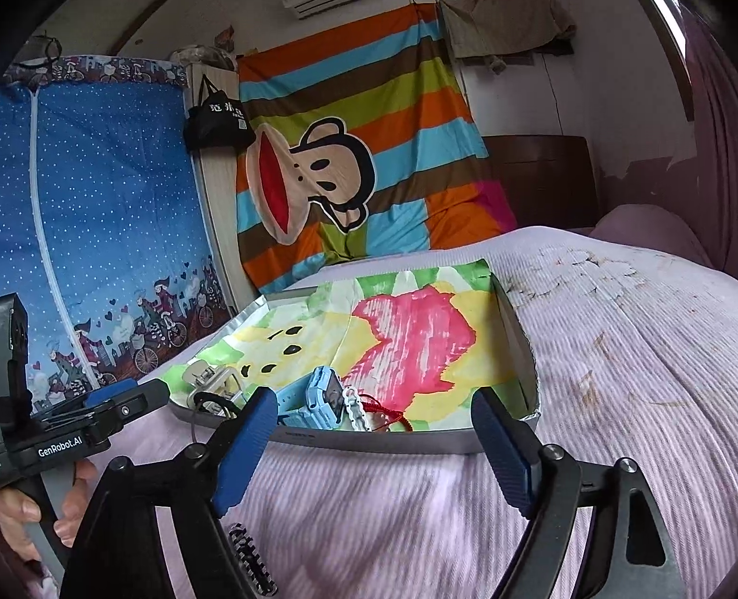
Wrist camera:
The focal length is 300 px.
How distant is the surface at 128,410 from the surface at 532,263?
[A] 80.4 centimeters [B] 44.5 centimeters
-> B
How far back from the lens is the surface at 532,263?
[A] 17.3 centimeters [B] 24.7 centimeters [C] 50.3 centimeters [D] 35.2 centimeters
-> D
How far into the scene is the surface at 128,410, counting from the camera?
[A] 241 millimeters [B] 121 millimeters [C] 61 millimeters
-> B
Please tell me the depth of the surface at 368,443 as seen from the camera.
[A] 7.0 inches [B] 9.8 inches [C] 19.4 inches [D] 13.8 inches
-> A
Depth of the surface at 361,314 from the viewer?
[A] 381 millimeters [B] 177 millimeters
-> A
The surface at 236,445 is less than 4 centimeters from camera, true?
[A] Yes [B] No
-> B
